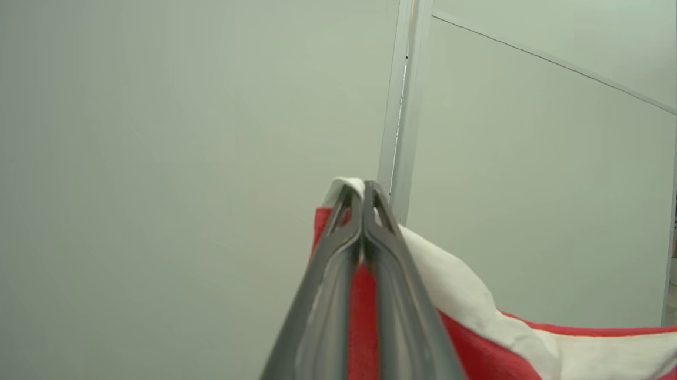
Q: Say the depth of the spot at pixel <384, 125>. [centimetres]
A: approx. 55.0 cm
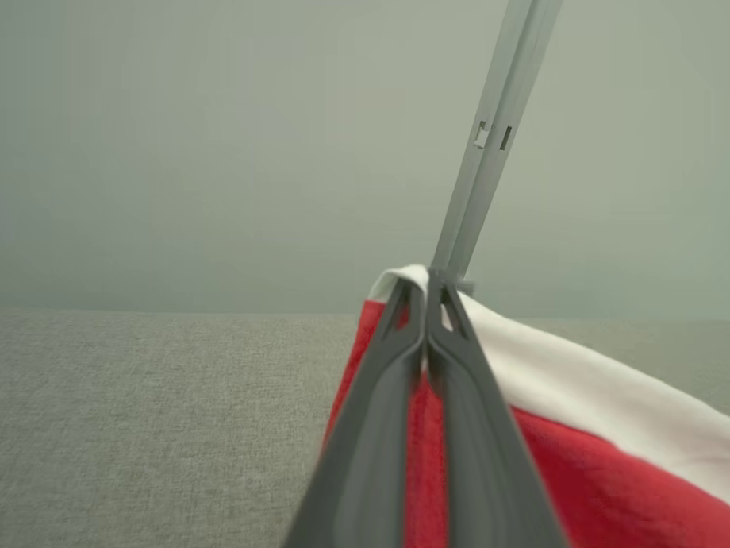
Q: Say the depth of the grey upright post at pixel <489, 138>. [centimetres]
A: approx. 53.9 cm
